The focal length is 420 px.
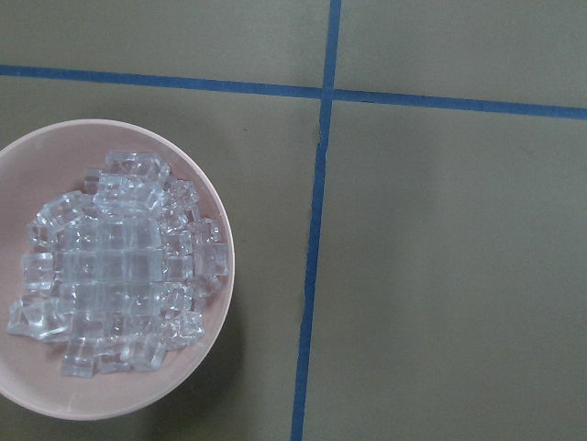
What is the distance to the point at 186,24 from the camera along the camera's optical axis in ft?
1.302

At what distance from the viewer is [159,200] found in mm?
323

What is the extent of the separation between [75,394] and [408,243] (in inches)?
11.35

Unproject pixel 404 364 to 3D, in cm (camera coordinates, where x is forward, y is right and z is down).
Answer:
(37.0, 9.5, 12.7)

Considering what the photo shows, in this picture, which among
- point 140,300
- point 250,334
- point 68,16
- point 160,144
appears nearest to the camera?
point 160,144

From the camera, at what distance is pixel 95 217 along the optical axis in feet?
1.075

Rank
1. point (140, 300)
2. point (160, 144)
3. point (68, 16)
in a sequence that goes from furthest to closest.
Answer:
point (68, 16)
point (140, 300)
point (160, 144)

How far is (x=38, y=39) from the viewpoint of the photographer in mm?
400

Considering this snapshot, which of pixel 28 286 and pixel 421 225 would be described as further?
pixel 421 225

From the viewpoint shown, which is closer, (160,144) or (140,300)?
(160,144)

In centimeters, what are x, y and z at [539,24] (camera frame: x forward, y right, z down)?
(38.6, 22.4, -17.8)

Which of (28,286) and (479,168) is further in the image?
(479,168)

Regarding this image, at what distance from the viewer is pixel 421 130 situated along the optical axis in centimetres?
38.3

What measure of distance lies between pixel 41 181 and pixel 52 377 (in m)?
0.149

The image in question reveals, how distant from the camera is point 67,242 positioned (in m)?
0.327

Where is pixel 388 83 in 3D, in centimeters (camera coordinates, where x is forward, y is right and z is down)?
(38.7, 8.6, -12.4)

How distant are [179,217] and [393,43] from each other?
0.814 ft

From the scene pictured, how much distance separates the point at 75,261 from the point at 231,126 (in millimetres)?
173

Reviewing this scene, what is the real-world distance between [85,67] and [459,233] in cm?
37.7

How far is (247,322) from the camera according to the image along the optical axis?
376mm

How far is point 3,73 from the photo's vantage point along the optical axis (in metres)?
0.399

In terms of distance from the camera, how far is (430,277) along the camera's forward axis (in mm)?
375

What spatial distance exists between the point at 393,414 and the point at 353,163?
8.75 inches
